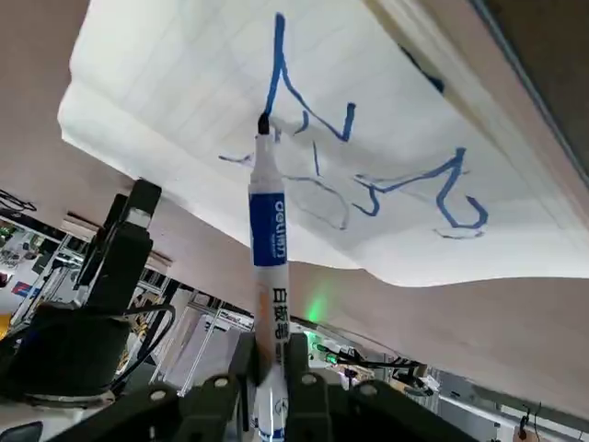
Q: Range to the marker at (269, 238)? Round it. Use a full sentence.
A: Judging by eye, the marker at (269, 238) is 14 centimetres from the camera.
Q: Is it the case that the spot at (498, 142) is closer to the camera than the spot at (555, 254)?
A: yes
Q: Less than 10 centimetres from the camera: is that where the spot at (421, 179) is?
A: no
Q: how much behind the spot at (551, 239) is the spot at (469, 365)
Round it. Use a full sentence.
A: The depth of the spot at (469, 365) minus the depth of the spot at (551, 239) comes out to 41 centimetres.
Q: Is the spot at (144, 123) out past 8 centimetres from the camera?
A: yes
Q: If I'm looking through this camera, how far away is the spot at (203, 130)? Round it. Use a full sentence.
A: The camera's distance to the spot at (203, 130) comes out to 16 centimetres.
